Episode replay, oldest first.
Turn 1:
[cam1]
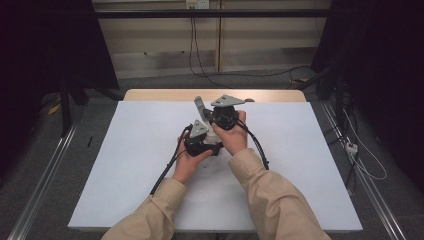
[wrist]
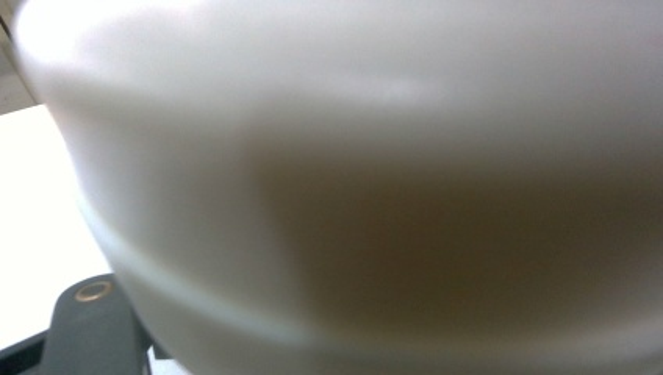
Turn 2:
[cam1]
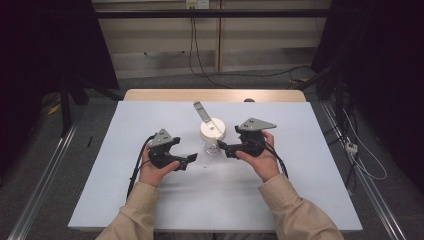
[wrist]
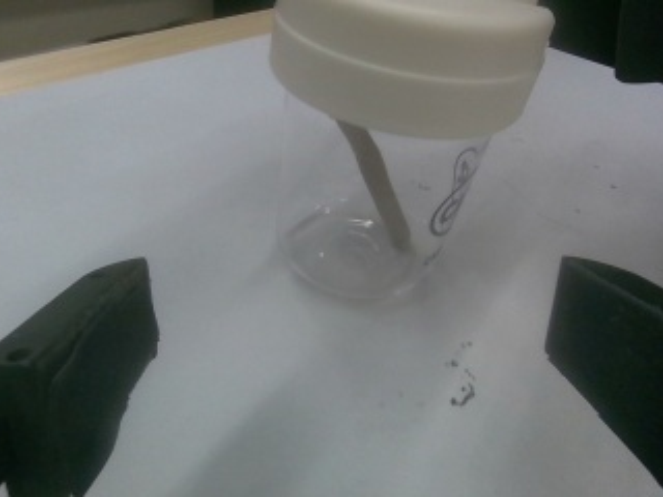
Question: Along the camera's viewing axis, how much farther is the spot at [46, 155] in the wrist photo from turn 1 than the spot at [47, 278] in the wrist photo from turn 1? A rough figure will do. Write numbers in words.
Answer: Sixty-one millimetres.

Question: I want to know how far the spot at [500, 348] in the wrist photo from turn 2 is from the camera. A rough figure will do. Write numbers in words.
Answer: One hundred eighty-three millimetres.

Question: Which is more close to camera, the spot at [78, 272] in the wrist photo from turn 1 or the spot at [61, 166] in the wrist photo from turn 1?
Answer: The spot at [78, 272] in the wrist photo from turn 1.

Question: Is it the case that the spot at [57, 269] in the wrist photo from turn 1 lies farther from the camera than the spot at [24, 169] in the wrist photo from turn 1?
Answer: No.

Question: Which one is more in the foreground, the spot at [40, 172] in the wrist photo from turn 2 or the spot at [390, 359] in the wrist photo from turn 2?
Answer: The spot at [390, 359] in the wrist photo from turn 2.

